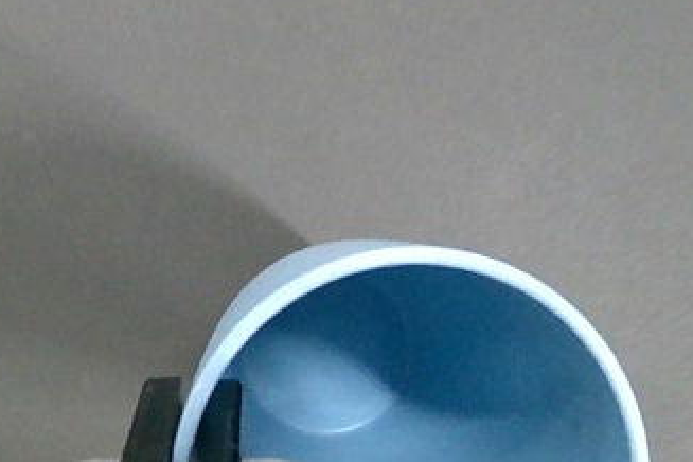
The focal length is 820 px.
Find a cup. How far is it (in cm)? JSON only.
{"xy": [431, 371], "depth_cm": 22.5}
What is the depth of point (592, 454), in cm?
15.4
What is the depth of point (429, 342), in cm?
22.8
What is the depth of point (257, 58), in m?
0.252
